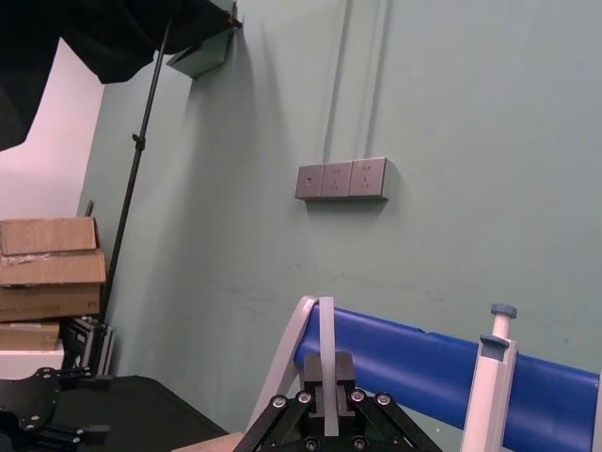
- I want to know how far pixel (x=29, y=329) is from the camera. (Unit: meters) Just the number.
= 1.5
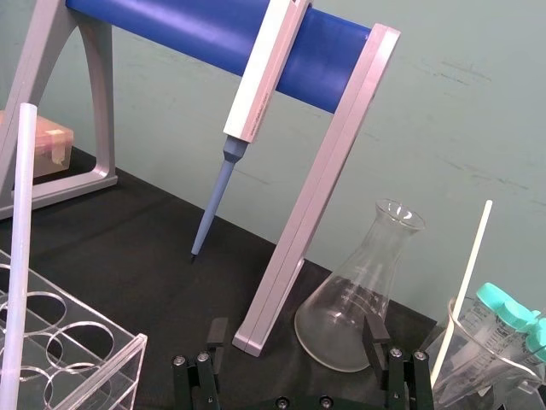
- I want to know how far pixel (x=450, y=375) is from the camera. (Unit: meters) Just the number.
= 0.3
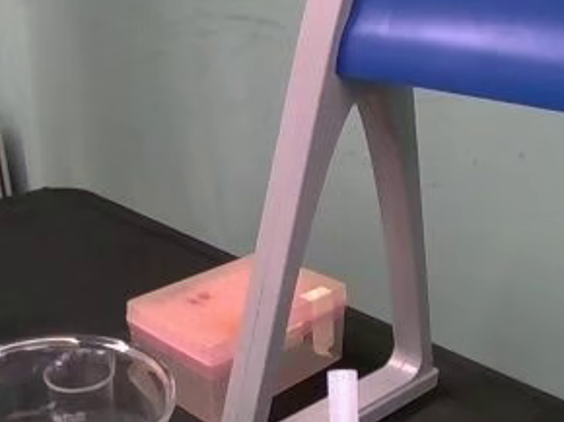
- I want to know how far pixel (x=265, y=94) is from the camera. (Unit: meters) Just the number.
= 1.0
